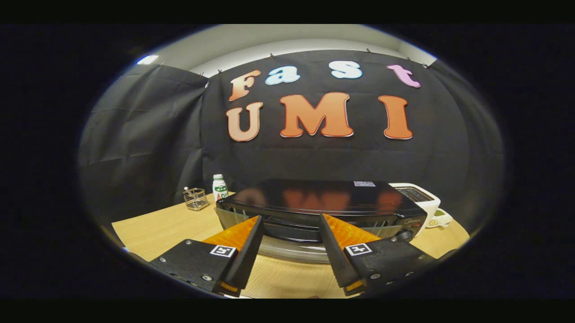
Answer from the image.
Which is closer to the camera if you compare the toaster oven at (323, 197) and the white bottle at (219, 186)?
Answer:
the toaster oven
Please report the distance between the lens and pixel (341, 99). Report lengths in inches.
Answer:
25.0 inches
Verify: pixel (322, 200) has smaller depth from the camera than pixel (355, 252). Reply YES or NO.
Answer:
NO
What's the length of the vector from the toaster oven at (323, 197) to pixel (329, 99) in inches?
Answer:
23.8 inches
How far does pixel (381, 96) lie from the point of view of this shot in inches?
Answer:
22.0 inches
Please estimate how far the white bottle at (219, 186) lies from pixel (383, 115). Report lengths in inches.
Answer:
34.5 inches
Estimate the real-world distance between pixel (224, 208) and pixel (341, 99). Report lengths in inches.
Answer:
28.5 inches
